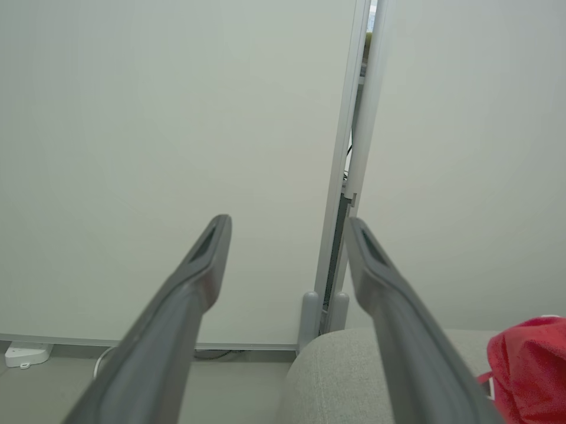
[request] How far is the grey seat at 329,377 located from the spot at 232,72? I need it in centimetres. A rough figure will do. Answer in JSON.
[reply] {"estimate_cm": 54}
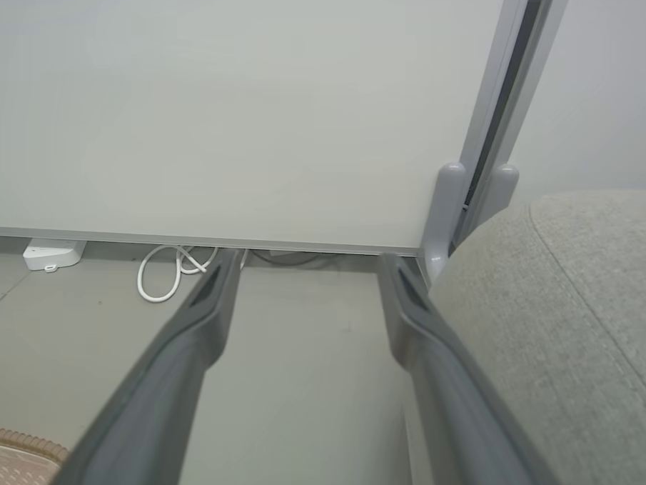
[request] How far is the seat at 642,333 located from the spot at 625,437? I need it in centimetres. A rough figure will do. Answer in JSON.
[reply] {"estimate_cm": 5}
